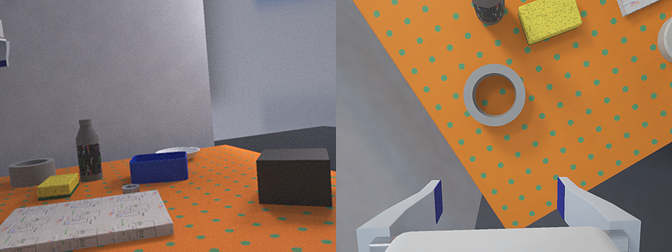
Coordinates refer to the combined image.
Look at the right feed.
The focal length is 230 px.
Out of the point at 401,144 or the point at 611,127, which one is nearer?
the point at 611,127

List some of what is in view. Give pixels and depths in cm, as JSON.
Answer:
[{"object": "sponge", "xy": [548, 18], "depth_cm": 40.2}]

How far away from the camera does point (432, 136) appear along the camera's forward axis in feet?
2.43

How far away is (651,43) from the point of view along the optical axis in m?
0.43

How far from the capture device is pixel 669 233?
3.848 feet

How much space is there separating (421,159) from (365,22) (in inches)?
20.57

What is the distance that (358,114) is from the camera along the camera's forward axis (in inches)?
17.81

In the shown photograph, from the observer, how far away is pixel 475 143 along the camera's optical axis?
0.46 meters

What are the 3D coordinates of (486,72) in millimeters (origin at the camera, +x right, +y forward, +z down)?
(-30, 394, -91)

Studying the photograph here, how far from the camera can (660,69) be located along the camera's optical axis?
0.44 metres

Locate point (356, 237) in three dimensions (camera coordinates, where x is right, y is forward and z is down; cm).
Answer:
(-19.1, 30.2, 14.4)

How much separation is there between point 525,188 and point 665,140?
289mm

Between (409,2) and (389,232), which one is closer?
(389,232)

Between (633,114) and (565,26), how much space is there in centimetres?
21.5

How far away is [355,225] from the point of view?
1.019 feet

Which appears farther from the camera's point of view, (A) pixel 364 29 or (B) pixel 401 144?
(A) pixel 364 29

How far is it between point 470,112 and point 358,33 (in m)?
0.50

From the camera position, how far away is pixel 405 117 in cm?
63.7
